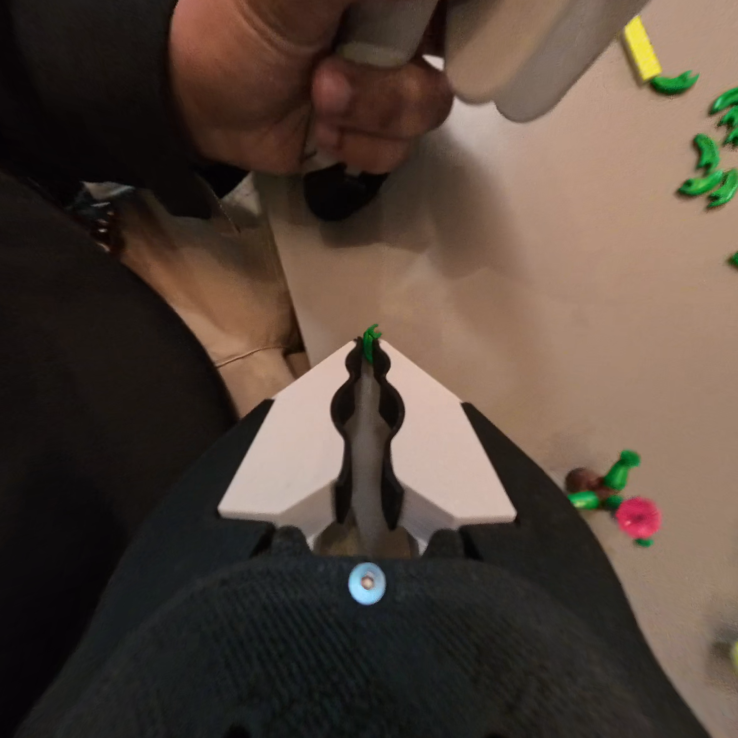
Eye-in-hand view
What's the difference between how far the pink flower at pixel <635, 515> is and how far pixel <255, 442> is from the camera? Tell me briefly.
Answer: Around 0.036 m, I think.
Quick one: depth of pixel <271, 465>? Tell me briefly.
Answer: Depth: 0.074 m.
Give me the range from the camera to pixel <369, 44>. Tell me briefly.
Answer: Approximately 0.098 m.
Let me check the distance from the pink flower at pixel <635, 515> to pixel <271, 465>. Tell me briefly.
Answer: Looks like 0.134 m.
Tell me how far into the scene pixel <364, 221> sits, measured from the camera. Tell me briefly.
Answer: Somewhere near 0.166 m.
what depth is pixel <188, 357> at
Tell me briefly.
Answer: Roughly 0.173 m from the viewpoint.
